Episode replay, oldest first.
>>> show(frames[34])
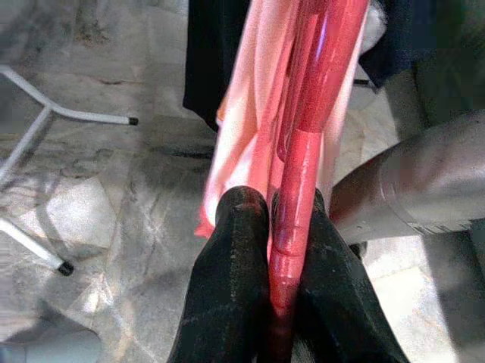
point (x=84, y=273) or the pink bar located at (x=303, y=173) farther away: Point (x=84, y=273).
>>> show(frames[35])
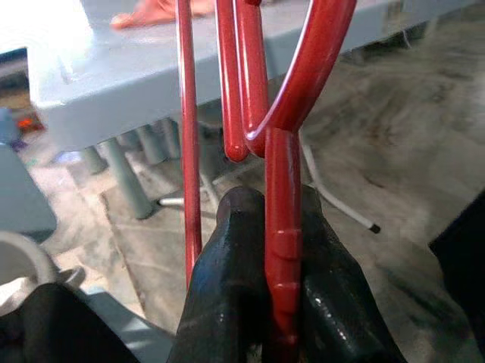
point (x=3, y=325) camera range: 271 mm.
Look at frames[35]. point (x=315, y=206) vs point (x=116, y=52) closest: Point (x=315, y=206).
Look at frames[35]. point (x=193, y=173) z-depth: 131 mm.
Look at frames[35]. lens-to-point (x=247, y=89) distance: 84 mm.
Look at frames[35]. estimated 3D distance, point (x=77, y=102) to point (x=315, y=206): 213 mm.
